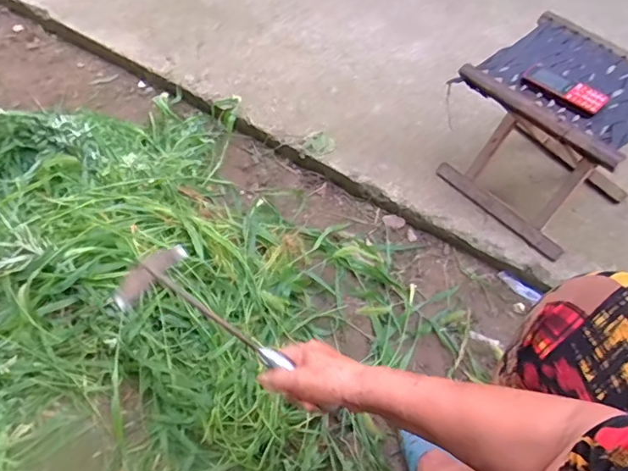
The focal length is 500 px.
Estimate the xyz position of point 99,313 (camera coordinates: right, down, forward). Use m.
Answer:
(-0.355, 0.129, 0.838)

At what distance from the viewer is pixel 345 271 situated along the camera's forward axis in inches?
36.96

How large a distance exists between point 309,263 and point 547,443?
0.61m

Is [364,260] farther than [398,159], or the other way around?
[398,159]

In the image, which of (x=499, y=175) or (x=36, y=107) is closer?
(x=499, y=175)

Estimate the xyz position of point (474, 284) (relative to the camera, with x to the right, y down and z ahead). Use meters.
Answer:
(0.301, 0.092, 0.933)

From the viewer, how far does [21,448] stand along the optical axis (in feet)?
2.41

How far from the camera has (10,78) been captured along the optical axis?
131.5cm

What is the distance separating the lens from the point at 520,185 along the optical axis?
3.441 ft

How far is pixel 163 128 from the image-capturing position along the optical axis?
112.8cm

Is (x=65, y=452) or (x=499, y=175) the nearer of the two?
(x=65, y=452)

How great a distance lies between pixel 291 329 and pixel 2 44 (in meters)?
1.18

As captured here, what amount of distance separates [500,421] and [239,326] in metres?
0.53

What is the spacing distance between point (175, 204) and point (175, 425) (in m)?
0.41

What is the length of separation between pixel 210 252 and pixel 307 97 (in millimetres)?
502

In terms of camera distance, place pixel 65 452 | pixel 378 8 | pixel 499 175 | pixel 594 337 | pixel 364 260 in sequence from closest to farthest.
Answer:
pixel 594 337 → pixel 65 452 → pixel 364 260 → pixel 499 175 → pixel 378 8

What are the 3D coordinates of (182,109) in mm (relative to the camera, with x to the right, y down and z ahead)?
(-317, -303, 1240)

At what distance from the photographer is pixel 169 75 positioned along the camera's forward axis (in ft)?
4.11

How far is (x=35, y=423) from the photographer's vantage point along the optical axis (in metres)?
0.76

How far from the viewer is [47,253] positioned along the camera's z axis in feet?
2.74

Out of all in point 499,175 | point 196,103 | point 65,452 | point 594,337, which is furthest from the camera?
point 196,103

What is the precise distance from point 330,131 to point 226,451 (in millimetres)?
702

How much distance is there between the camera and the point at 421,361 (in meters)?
0.85
